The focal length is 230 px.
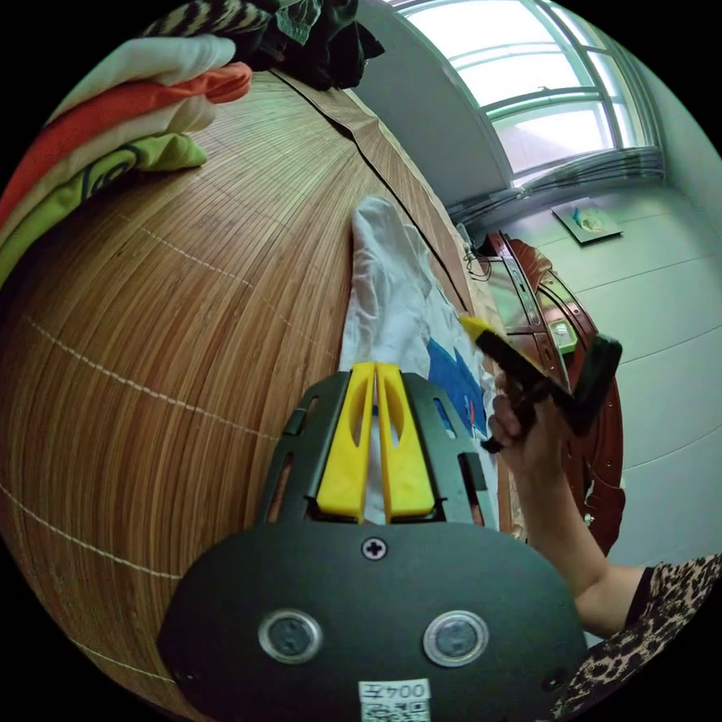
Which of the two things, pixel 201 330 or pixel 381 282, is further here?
pixel 381 282

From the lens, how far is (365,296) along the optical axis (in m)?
0.235

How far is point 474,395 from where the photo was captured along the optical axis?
0.571 m

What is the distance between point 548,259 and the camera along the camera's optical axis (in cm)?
153.6

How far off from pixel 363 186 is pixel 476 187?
2.451 m

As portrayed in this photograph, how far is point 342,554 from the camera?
43 millimetres

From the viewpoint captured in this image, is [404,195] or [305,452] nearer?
[305,452]

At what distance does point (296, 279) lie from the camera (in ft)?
0.616

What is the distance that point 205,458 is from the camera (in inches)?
3.90

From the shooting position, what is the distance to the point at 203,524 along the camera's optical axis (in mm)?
84

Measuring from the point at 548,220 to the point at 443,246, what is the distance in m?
2.168

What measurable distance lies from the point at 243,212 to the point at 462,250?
1685mm

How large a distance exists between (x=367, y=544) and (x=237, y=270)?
6.76 inches

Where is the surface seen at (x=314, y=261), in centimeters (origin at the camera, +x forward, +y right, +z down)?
(21.2, -4.6, -9.7)

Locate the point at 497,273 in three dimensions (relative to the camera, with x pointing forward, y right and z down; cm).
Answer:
(160.0, 110.6, -73.0)

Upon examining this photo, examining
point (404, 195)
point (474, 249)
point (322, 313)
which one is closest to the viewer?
point (322, 313)

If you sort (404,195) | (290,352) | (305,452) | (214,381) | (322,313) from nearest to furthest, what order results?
(305,452) → (214,381) → (290,352) → (322,313) → (404,195)

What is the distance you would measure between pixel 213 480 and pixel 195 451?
0.018m

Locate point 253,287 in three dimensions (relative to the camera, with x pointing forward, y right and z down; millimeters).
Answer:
(153, -78, -53)

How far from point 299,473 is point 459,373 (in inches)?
19.47

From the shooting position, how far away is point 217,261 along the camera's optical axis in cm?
13.3

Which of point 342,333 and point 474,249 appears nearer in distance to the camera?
point 342,333

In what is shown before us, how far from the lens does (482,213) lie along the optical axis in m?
2.018
